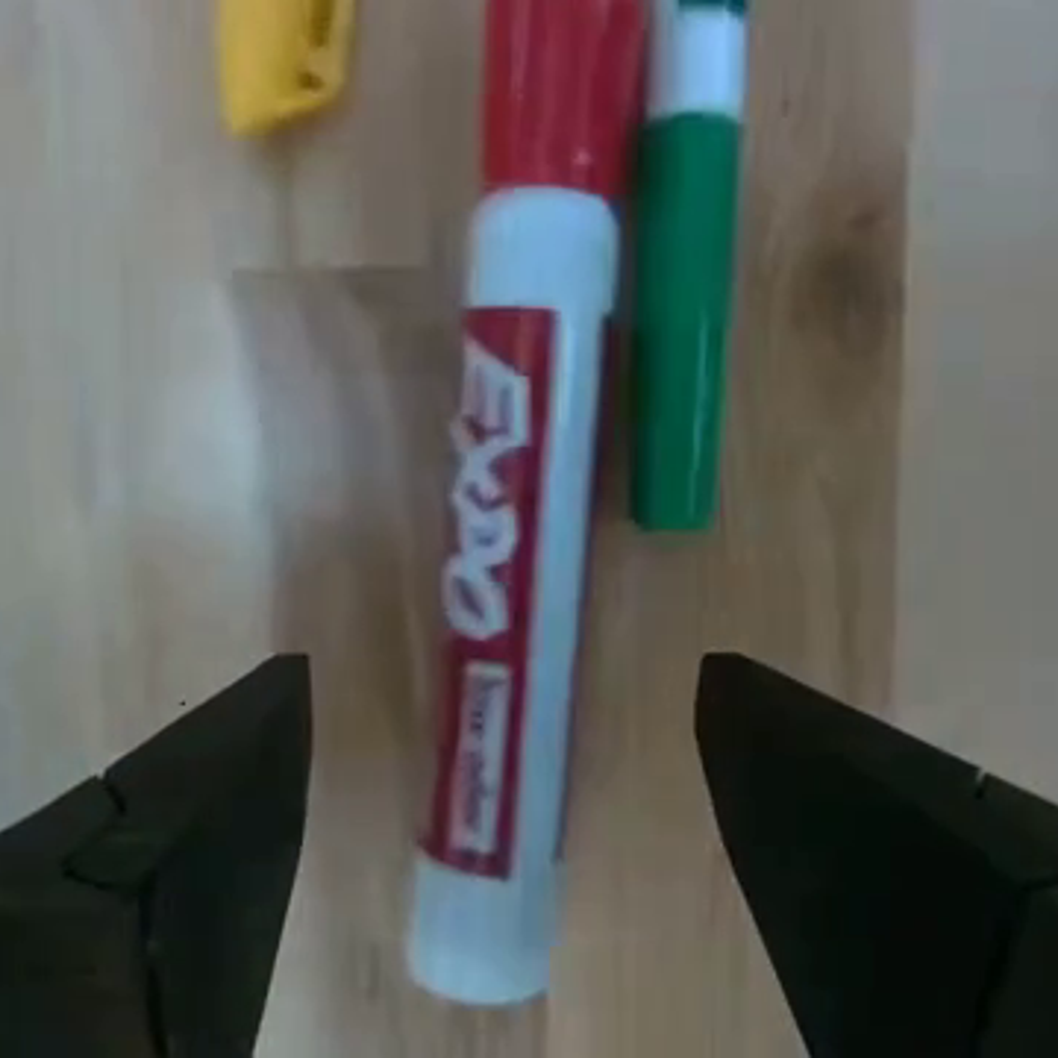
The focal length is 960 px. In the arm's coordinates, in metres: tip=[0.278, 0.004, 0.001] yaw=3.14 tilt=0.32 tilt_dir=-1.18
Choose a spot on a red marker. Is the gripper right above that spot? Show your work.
Red marker: at (515, 559)
Where the gripper would land: (514, 703)
Error right in the image ≈ 0.000 m
Error up in the image ≈ 0.017 m
Image right, in the arm's axes = (cos(yaw), sin(yaw)) = (cos(3.14), sin(3.14)) = (-1.000, 0.002)
Image up, in the arm's axes = (-sin(yaw), cos(yaw)) = (-0.002, -1.000)
Move = error right × image right + error up × image up = 0.000 × (-1.000, 0.002) + 0.017 × (-0.002, -1.000) = (0.000, -0.017) m
Target = tip + move = (0.278, 0.004) + (0.000, -0.017) = (0.278, -0.013) m
Distance to move = √(0.000² + (-0.017)²) = 0.017 m
Lined up (within 0.02 m)? 0.017 < 0.02, so yes
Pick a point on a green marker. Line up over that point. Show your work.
Green marker: at (683, 280)
Where the gripper would land: (514, 703)
Error right in the image ≈ 0.019 m
Error up in the image ≈ 0.048 m
Image right, in the arm's axes = (cos(yaw), sin(yaw)) = (cos(3.14), sin(3.14)) = (-1.000, 0.002)
Image up, in the arm's axes = (-sin(yaw), cos(yaw)) = (-0.002, -1.000)
Move = error right × image right + error up × image up = 0.019 × (-1.000, 0.002) + 0.048 × (-0.002, -1.000) = (-0.019, -0.048) m
Target = tip + move = (0.278, 0.004) + (-0.019, -0.048) = (0.259, -0.044) m
Distance to move = √((-0.019)² + (-0.048)²) = 0.052 m
Lined up already (within 0.02 m)? 0.052 ≥ 0.02, so no
